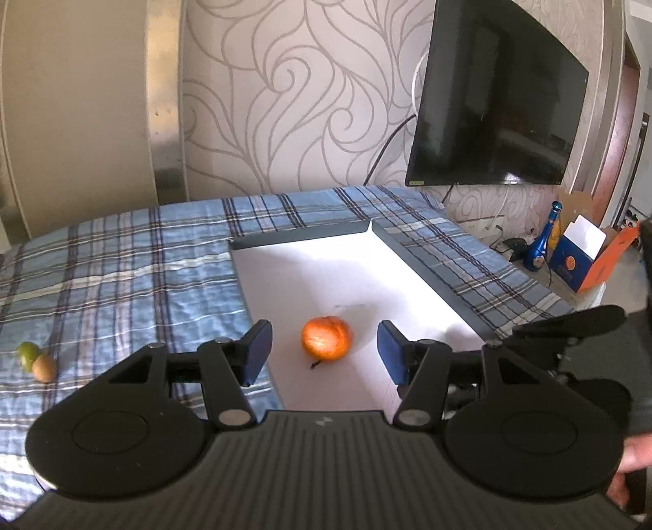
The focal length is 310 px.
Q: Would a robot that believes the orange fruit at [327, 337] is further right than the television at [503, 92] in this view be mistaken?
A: Yes
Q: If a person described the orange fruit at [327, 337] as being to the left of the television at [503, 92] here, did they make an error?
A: No
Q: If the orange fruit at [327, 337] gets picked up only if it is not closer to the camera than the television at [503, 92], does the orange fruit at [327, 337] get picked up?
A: No
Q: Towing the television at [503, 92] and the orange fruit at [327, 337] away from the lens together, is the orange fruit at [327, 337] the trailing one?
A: Yes
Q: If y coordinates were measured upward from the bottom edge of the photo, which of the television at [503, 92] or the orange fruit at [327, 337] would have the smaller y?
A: The orange fruit
